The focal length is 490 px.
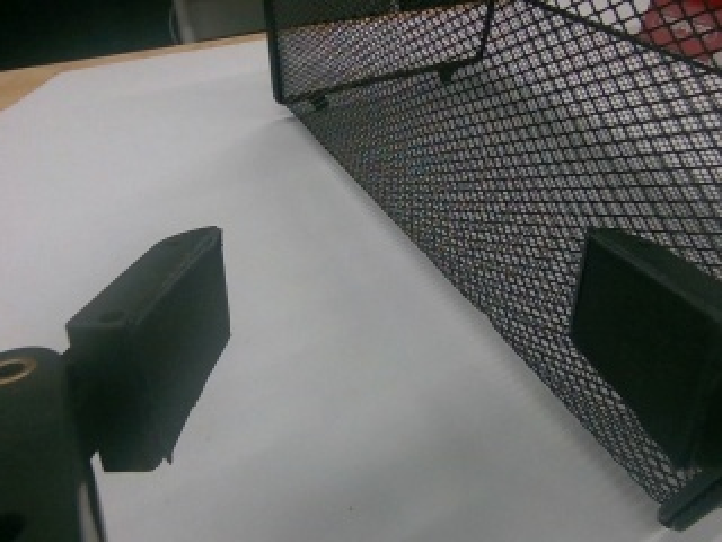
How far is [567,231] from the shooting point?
0.246 m

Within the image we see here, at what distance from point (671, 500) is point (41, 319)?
0.782 feet

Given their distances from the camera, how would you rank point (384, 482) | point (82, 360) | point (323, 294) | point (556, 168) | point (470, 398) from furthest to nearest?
point (556, 168), point (323, 294), point (470, 398), point (384, 482), point (82, 360)

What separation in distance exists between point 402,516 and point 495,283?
10.9cm

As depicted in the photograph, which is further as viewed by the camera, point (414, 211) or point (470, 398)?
point (414, 211)

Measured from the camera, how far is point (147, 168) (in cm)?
28.8

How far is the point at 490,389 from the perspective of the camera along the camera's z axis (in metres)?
0.181

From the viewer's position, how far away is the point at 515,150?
30.2 centimetres

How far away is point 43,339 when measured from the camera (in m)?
0.196

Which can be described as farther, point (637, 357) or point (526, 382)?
point (526, 382)

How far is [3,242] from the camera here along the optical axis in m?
0.239

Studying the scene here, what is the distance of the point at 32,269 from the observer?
0.225m

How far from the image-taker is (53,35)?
4.845 feet

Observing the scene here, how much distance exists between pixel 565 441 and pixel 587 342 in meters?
0.082

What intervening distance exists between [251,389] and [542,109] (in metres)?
0.270

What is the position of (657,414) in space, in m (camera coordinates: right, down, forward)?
(0.051, 0.025, 0.083)

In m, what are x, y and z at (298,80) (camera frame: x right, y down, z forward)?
(-0.041, -0.125, 0.322)
